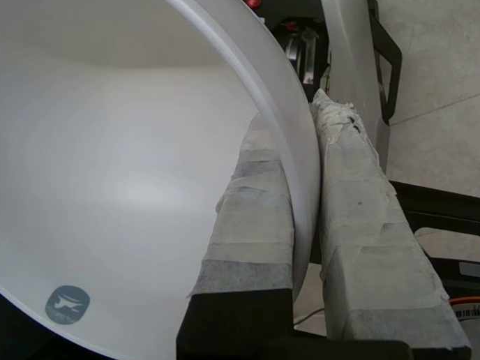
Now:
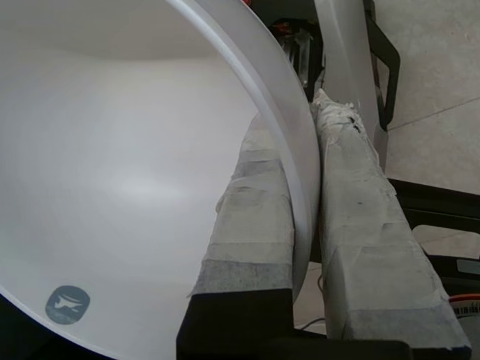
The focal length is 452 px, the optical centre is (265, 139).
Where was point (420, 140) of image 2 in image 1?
[420, 135]
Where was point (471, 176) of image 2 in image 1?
[469, 171]
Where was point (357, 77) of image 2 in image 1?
[361, 73]
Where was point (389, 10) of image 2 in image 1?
[392, 10]
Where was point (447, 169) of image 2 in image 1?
[447, 163]
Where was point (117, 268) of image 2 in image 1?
[182, 201]
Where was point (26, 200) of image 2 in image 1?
[115, 146]
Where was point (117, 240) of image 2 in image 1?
[182, 180]
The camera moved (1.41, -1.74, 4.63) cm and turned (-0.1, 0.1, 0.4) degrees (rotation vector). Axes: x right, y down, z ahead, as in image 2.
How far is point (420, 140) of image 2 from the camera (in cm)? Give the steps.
Match in image 1: (420, 135)
Lens distortion: small
Without the rotation = (420, 135) rotated by (0.1, -0.1, -0.4) degrees = (419, 133)
Disparity in y = 133 - 140 = -7 px, too small to triangulate
Depth ≈ 115.7 cm
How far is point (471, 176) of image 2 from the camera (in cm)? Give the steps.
Match in image 1: (469, 171)
Lens distortion: small
Without the rotation = (469, 171) rotated by (0.1, -0.1, -0.4) degrees = (468, 169)
Disparity in y = 169 - 176 = -7 px, too small to triangulate
Depth ≈ 116.0 cm
